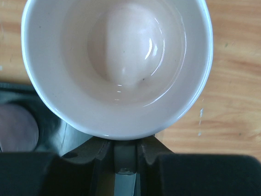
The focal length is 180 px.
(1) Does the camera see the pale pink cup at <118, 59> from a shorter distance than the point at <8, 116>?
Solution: yep
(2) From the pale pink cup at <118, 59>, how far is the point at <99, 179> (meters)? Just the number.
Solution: 0.087
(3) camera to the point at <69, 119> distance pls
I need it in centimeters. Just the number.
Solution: 9.0
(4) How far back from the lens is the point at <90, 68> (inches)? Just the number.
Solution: 5.0
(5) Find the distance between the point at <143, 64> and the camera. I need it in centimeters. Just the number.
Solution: 12.9
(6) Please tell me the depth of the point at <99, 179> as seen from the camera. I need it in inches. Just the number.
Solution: 2.5
